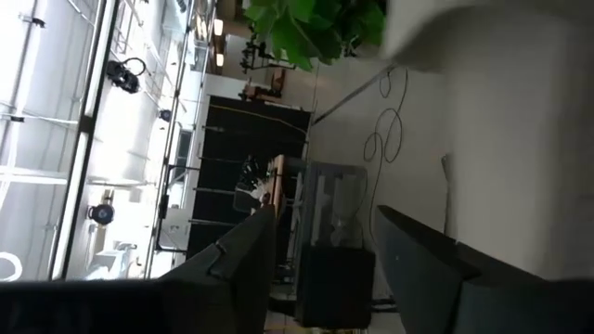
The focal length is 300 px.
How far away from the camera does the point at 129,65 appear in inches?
133.78

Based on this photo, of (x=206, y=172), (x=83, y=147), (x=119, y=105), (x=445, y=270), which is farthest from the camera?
(x=206, y=172)

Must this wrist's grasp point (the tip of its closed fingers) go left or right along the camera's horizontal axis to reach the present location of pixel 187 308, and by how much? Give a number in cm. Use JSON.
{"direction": "left", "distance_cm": 2.5}

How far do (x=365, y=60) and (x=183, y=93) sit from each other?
8.136 ft

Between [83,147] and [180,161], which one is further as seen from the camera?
[180,161]

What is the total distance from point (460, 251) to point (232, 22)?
527.3 cm

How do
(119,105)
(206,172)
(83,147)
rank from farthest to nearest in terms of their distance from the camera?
(206,172)
(119,105)
(83,147)

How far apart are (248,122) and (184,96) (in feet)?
3.093

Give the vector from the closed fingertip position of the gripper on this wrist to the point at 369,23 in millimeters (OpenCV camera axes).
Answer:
(67, -178, 216)

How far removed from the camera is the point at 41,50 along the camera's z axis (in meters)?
2.394

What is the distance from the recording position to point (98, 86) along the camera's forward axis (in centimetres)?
211.2

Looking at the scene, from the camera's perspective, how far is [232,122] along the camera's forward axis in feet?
13.927

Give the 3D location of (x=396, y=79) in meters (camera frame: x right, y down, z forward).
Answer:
(0.897, -0.830, 2.748)

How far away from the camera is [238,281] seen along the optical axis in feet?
0.201

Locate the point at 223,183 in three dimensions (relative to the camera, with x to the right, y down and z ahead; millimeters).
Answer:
(-943, 169, 3736)

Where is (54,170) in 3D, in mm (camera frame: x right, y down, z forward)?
(-2173, 5, 2636)

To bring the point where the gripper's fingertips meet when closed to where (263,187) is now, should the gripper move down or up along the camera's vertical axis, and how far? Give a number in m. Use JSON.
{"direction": "down", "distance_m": 0.164}

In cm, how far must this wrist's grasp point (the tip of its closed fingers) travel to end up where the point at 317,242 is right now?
270.1

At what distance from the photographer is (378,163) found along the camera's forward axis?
2752 mm

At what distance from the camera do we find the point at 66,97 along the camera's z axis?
2682mm

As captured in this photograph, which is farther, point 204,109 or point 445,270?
point 204,109

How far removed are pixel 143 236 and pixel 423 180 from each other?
3208 mm

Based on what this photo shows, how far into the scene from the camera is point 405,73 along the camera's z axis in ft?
8.616

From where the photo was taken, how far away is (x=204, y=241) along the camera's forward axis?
11.427 feet

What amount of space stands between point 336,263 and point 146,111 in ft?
10.231

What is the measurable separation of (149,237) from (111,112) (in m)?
1.495
